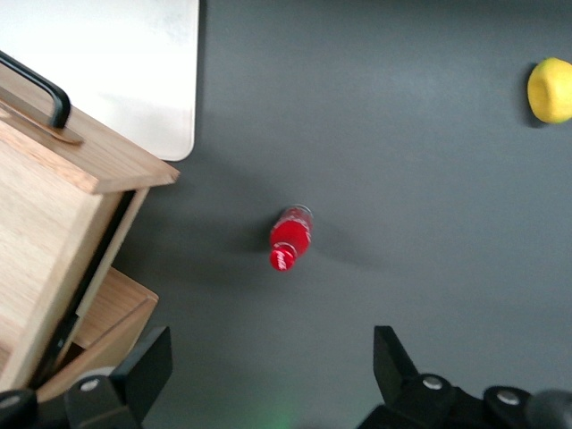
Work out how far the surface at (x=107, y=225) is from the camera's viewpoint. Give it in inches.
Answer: Somewhere near 13.2 inches.
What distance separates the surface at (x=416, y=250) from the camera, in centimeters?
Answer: The surface at (x=416, y=250) sits about 56.1 centimeters away.
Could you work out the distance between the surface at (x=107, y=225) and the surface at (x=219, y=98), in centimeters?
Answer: My estimate is 28.8 centimeters.
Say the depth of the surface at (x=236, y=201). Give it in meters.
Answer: It's roughly 0.574 meters from the lens.
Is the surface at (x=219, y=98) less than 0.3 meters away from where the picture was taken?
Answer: No
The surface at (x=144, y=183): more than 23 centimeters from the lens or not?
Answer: Yes
